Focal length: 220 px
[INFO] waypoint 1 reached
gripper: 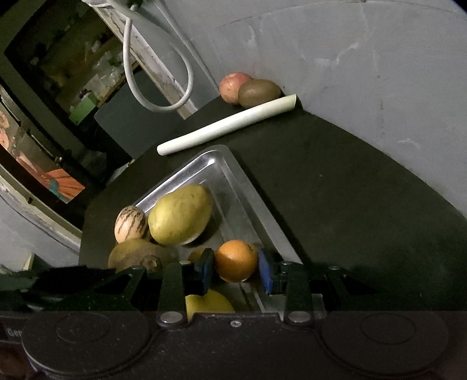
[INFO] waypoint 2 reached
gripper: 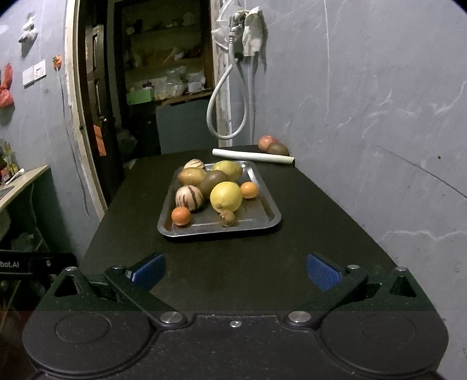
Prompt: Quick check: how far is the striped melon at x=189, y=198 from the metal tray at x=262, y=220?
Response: 0.134 m.

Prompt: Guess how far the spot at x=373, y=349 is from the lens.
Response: 0.036 m.

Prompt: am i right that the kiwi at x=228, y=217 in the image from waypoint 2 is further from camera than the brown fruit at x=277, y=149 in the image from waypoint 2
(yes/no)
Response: No.

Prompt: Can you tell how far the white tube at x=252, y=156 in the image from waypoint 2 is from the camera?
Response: 0.612 m.

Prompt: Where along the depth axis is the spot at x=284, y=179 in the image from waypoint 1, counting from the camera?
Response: 0.218 m.

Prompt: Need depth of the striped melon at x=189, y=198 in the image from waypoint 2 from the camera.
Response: 0.378 m.

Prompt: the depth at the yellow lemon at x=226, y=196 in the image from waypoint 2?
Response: 0.362 m.

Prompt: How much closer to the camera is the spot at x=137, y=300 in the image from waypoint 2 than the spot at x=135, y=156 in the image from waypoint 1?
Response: 0.994 m.

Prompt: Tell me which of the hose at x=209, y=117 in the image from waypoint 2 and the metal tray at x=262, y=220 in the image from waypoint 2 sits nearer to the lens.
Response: The metal tray.

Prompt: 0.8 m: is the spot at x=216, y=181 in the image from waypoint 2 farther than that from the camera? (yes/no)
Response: No.

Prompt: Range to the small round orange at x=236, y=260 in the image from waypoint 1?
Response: 0.139 m.

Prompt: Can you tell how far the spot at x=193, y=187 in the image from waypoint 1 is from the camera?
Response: 0.207 m.

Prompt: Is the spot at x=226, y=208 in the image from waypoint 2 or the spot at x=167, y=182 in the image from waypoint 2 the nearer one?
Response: The spot at x=226, y=208 in the image from waypoint 2.

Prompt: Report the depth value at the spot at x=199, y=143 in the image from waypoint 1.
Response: 0.334 m.

